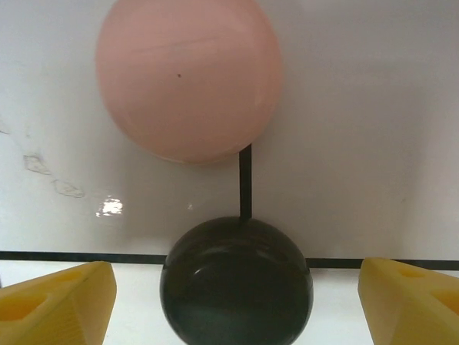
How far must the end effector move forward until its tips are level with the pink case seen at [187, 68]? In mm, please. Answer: 10 mm
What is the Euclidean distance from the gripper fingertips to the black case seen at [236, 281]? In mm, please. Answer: 3 mm
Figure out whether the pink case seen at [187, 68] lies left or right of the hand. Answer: left
